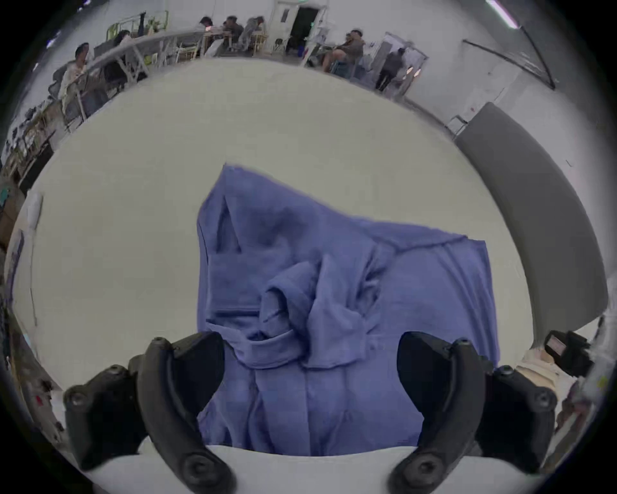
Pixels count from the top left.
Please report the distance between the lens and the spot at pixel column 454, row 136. 471.9 centimetres.
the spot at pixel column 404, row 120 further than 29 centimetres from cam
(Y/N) Y
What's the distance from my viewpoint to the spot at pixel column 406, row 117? Estimated at 74.8 centimetres.
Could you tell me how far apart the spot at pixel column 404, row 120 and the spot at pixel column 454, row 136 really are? 747.7 centimetres
